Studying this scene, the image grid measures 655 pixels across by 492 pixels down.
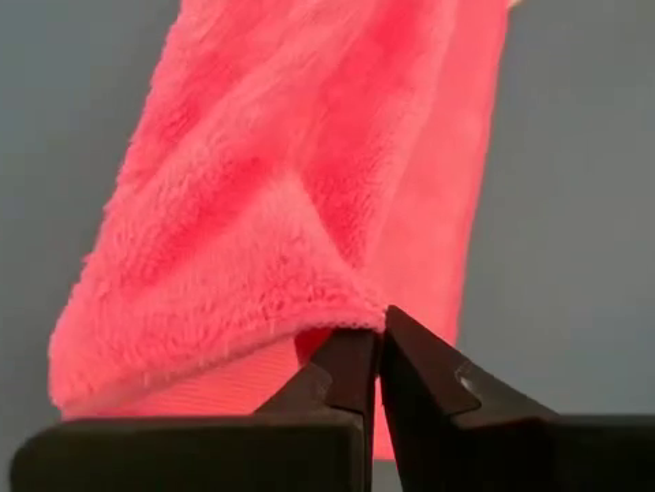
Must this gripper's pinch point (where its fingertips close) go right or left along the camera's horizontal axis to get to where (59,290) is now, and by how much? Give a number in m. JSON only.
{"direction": "left", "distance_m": 0.102}

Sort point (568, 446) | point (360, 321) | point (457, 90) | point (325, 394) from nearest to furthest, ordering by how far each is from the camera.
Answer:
point (568, 446)
point (325, 394)
point (360, 321)
point (457, 90)

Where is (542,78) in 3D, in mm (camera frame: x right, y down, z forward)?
(121, -94, 246)

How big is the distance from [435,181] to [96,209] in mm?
142

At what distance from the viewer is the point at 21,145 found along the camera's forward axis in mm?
149

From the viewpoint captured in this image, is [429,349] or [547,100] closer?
[429,349]

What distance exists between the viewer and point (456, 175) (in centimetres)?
21.2

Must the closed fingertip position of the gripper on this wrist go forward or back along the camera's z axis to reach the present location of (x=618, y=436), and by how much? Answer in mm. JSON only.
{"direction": "back", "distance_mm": 75}

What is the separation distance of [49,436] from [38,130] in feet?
0.49

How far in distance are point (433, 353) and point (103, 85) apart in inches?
5.99

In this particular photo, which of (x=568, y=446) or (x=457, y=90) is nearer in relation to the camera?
(x=568, y=446)

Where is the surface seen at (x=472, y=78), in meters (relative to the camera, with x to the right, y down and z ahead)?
(0.073, -0.083, 0.220)

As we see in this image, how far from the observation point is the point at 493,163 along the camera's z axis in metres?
0.23

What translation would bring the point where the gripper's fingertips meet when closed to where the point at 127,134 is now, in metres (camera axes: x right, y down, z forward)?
(-0.085, -0.061, 0.053)

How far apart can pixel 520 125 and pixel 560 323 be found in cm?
11.0

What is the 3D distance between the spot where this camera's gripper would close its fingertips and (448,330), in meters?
0.10

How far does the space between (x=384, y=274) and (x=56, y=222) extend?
0.12 meters

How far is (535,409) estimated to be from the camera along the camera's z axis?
0.06 metres

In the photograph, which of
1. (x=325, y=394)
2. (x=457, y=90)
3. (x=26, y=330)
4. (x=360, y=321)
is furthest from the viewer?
(x=457, y=90)

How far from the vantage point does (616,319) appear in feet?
0.85

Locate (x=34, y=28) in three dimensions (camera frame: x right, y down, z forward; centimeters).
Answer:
(-10.2, -7.6, 15.5)

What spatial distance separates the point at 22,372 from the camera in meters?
0.14

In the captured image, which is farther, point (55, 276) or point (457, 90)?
point (457, 90)

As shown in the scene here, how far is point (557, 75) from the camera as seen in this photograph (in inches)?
9.86

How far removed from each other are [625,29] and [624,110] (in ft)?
0.17

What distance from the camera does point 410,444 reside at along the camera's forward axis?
2.99 inches

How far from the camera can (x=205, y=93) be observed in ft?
0.52
